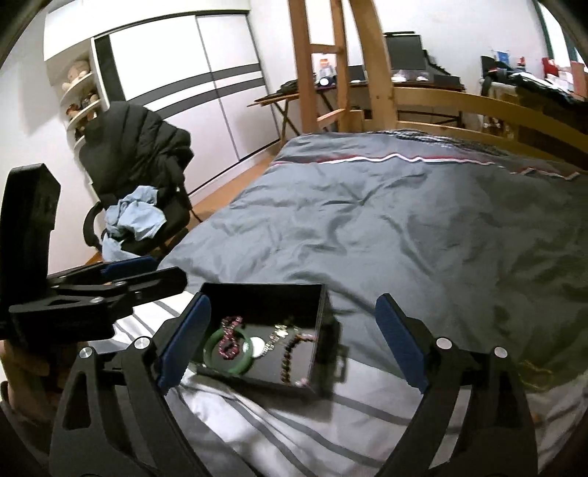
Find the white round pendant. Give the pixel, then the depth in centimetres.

(258, 347), 26 cm

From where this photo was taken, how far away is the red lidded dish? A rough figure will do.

I can't spot any red lidded dish.

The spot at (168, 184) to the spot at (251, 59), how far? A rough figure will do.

about 202 cm

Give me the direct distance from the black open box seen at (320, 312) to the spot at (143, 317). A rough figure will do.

about 32 cm

